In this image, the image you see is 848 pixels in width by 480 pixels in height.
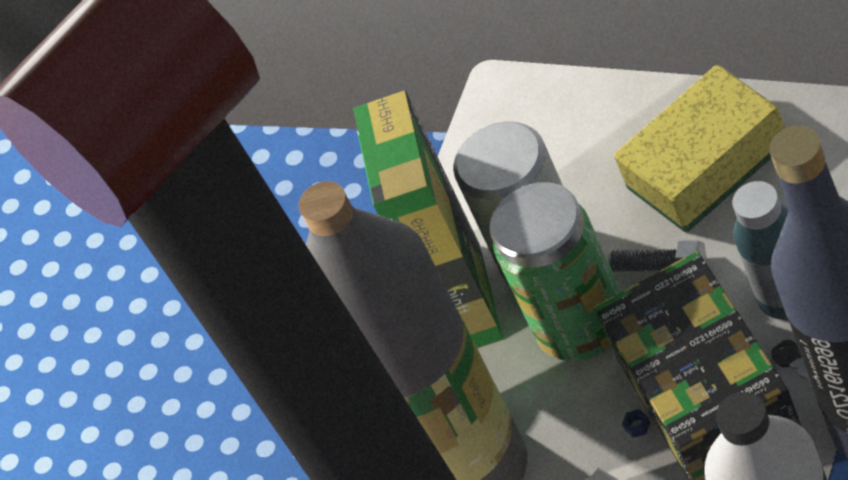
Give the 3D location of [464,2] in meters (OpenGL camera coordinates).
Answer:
(0.034, 0.199, -2.565)

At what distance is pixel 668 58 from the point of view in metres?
2.555

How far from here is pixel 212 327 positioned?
1553 mm

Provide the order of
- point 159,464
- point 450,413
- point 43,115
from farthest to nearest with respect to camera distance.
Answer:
point 159,464, point 450,413, point 43,115

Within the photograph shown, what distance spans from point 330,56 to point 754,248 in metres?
0.735

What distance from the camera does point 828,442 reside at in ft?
6.641

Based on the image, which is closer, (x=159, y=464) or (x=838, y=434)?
(x=838, y=434)

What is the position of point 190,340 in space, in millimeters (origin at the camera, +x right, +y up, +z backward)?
(-171, -74, -2239)

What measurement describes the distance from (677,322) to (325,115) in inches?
31.22

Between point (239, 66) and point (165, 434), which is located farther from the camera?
point (165, 434)

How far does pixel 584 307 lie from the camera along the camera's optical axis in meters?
2.073

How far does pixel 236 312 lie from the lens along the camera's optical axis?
5.032ft

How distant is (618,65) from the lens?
2581 mm

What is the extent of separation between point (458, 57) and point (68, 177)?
3.931 ft

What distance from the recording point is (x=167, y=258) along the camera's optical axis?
4.955 feet

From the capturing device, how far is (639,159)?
216.0 cm

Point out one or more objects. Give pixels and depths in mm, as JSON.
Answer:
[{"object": "bottle", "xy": [815, 271], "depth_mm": 1847}]

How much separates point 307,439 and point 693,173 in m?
0.602
